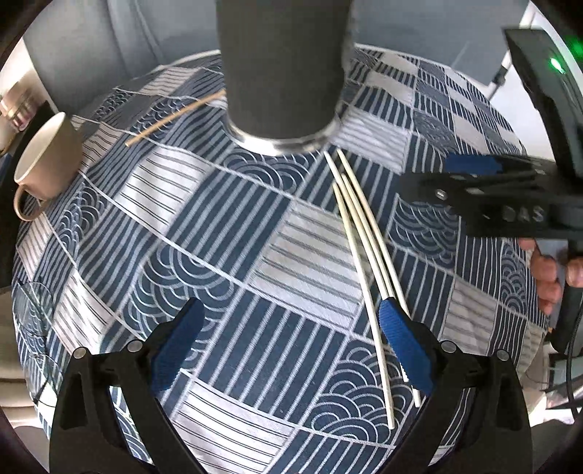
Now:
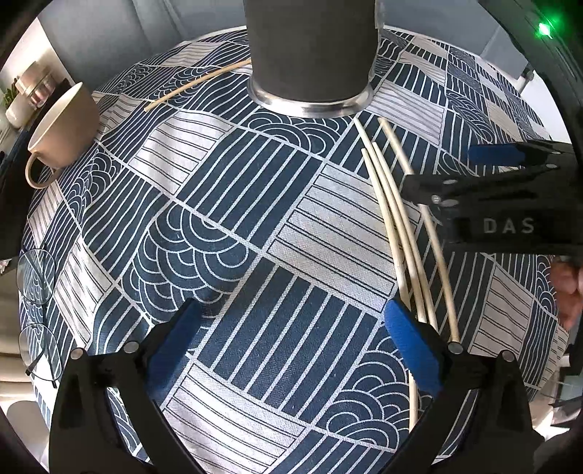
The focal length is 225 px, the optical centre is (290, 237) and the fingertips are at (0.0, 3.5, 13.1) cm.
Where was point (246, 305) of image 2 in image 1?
[233, 330]
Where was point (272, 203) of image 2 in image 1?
[250, 241]
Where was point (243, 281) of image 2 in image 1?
[230, 310]
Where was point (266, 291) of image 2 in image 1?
[251, 318]
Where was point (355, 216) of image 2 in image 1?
[324, 249]
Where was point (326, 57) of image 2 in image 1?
[296, 95]
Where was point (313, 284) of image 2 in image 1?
[290, 309]
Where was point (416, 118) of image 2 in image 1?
[381, 146]
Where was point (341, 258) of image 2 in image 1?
[312, 286]
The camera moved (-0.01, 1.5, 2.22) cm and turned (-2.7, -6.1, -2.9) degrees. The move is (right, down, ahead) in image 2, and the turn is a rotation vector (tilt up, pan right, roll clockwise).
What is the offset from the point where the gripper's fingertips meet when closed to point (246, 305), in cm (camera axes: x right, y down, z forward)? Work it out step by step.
Match in image 1: (233, 330)
Lens distortion: small
Corrected for the turn = (233, 330) rotated by (2.7, 6.1, 2.9) degrees = (255, 314)
Parallax in x = 255 − 246 = 9 px, too small to triangulate
Estimated depth ≈ 11.6 cm
Right of the camera ≈ -2.4 cm
Down from the camera ≈ 3.7 cm
Offset = (right, down, depth) − fingertips = (-2.4, 3.7, 11.6) − (0.0, 3.5, 13.1) = (-2.4, 0.2, -1.5) cm
Between the fingers? maybe
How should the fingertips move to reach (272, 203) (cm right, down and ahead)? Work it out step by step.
Match in image 1: (250, 241)
Lens distortion: small
Corrected for the turn = (250, 241) rotated by (2.7, 6.1, 2.9) degrees = (274, 229)
Parallax in y = 229 − 203 = 26 px
Pixels from centre = 229 − 237 = -8 px
Depth = (focal length × move down − pixels from centre × move ahead) / parallax = (225 × 1.5 − (-8) × 2.22) / 26 = (337.5 − (-17.76)) / 26 = 355.26 / 26 = 13.7 cm
Right of the camera = (x − centre x) × depth / focal length = (272 − 290) × 13.7 / 225 = -1.1 cm
Down from the camera = (y − centre y) × depth / focal length = (203 − 237) × 13.7 / 225 = -2.1 cm
Offset = (right, down, depth) − fingertips = (-1.1, -2.1, 13.7) − (0.0, 3.5, 13.1) = (-1.1, -5.6, 0.6) cm
Between the fingers? no
